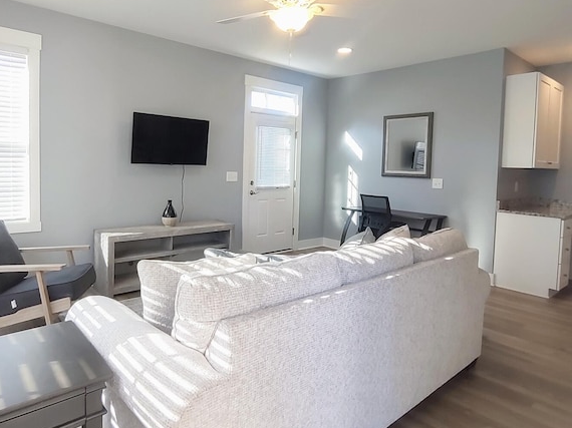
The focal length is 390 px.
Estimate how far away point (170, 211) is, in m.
4.057
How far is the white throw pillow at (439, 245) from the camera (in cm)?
228.3
